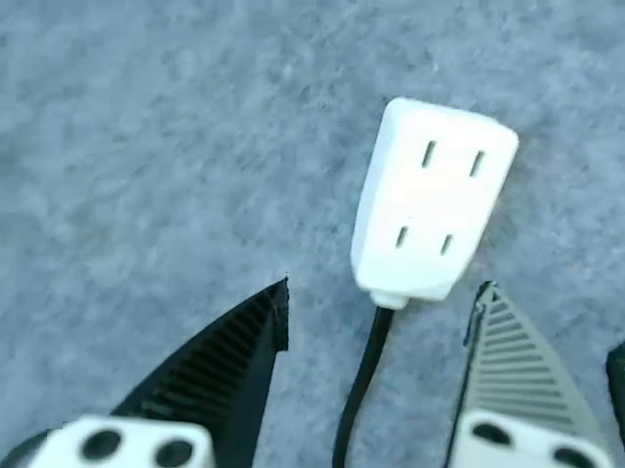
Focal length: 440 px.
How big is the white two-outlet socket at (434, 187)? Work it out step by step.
True size ~ 5.9 cm
Endpoints: (400, 309), (456, 109)
Apparent size = sqrt((456 - 400)**2 + (309 - 109)**2) = 208 px
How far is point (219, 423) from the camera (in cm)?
8.2
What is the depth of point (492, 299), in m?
0.117
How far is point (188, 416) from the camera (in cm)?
8.2
